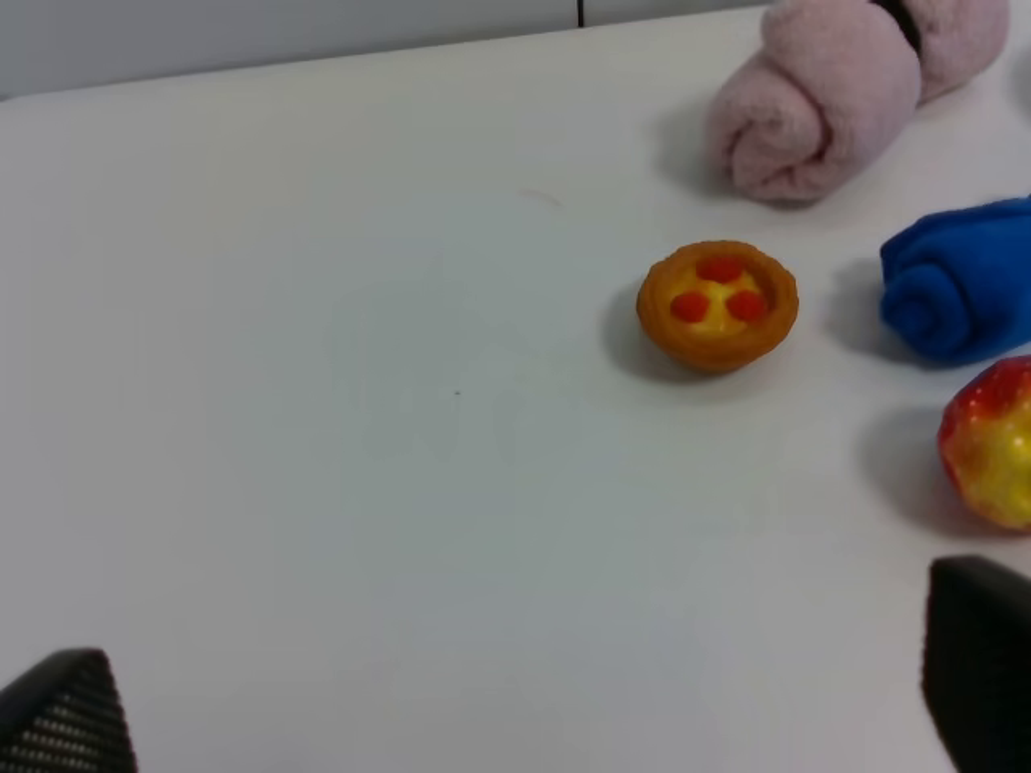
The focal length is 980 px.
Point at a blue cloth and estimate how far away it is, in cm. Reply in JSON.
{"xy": [960, 281], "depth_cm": 42.4}
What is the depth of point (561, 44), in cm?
66.3
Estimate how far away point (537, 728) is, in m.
0.372
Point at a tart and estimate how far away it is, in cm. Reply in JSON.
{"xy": [719, 301], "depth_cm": 45.8}
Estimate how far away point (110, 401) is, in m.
0.489
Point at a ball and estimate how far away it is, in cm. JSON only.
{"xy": [991, 443], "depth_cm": 37.6}
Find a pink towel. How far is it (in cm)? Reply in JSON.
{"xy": [840, 87], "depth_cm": 47.6}
